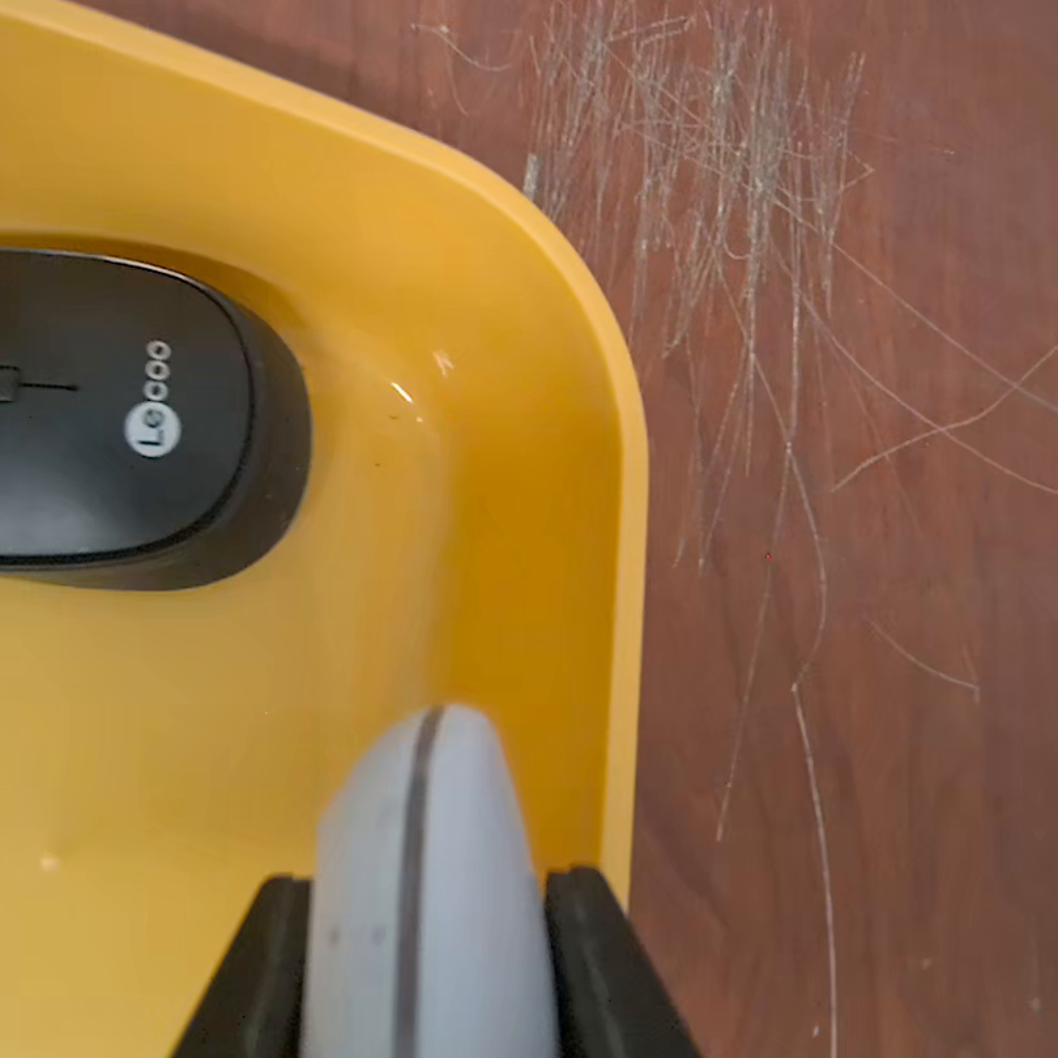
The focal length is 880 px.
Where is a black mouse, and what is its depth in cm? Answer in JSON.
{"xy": [26, 419], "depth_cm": 15.4}
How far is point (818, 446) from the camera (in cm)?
26.2
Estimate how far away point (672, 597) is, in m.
0.230
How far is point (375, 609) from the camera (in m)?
0.196
